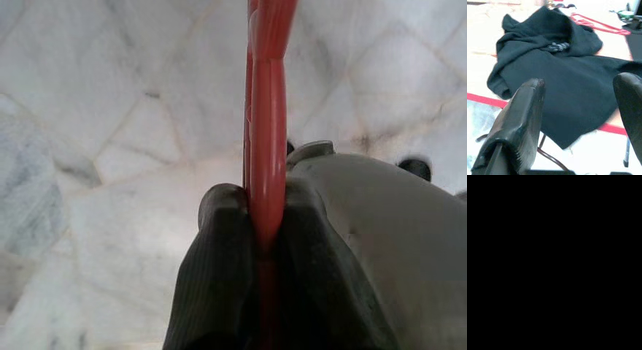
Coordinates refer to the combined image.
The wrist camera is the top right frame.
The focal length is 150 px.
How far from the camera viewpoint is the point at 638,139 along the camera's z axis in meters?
0.071

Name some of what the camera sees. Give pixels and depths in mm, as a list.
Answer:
- garment (560, 69): 246 mm

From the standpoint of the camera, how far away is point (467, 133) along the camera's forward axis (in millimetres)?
1031

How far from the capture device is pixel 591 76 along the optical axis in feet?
0.784

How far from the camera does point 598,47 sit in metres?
0.352

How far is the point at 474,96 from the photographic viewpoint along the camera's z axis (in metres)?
0.228

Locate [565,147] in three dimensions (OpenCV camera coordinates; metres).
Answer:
(0.014, 0.076, 0.186)

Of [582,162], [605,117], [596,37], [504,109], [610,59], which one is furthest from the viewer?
[582,162]

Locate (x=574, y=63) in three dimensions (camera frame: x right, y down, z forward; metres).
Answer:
(0.038, -0.046, 0.279)

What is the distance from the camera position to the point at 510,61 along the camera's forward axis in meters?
0.249

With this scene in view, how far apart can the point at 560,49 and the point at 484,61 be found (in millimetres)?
168

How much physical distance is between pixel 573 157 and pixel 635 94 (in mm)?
941

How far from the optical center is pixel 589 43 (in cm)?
33.4

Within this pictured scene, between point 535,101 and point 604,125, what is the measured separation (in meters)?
0.144

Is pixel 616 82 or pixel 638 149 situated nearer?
pixel 638 149

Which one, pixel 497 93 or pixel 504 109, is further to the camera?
pixel 497 93

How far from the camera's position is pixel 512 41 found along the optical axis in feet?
0.929

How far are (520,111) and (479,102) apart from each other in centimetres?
19.5
